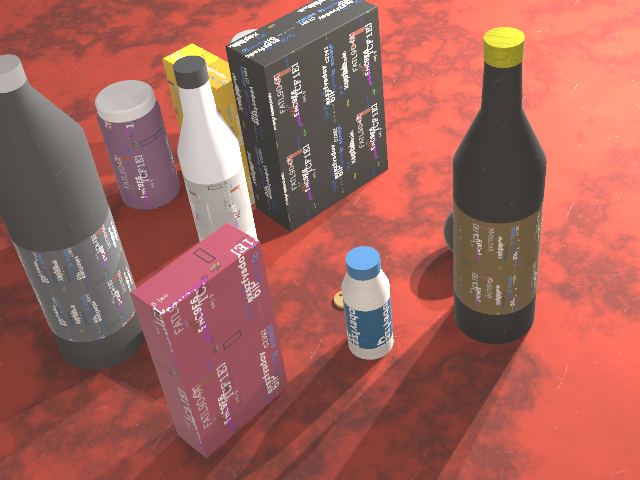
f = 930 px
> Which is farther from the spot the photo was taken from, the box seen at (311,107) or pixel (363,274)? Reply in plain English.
Of the box seen at (311,107) and pixel (363,274), the one with the larger depth is the box seen at (311,107).
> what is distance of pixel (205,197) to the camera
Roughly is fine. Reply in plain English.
The depth at pixel (205,197) is 91 cm.
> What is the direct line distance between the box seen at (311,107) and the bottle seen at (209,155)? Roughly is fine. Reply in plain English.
The vector from the box seen at (311,107) to the bottle seen at (209,155) has a length of 12 cm.
